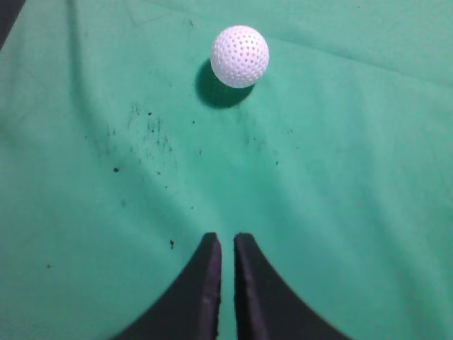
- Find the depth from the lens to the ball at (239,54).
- 22.6cm, roughly.
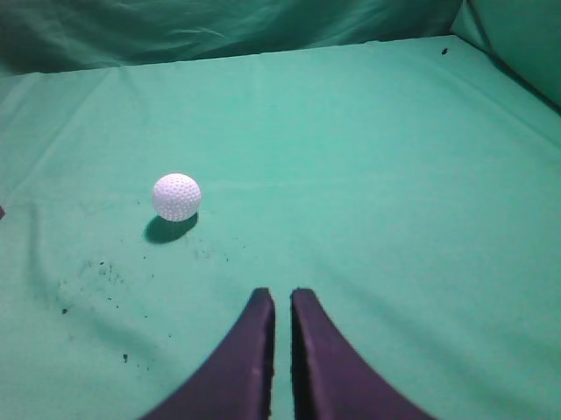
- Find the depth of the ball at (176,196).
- 34.1cm, roughly.
